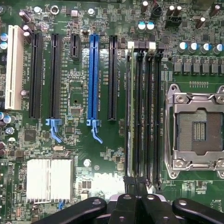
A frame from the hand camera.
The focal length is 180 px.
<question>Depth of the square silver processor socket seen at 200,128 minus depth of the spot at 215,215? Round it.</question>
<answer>11 cm</answer>
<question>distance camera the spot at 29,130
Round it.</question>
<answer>20 cm</answer>
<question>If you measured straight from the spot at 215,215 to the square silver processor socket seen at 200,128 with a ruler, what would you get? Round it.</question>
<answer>12 cm</answer>
